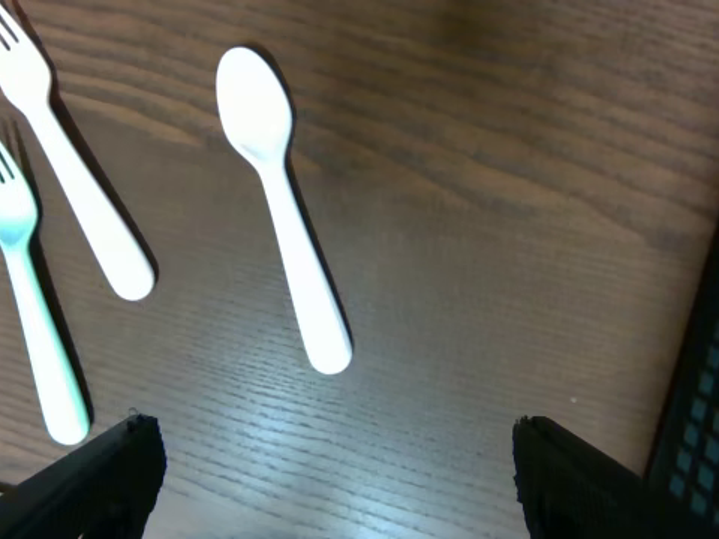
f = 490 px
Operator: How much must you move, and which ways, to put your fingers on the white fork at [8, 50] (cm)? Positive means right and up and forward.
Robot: (-15.9, 6.6, 18.9)
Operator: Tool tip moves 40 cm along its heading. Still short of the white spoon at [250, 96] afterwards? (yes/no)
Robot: no
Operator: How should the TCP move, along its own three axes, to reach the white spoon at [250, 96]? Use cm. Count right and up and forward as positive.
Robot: (-3.8, 4.5, 17.0)
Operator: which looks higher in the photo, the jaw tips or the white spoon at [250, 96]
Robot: the white spoon at [250, 96]
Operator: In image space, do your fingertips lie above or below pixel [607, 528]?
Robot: above
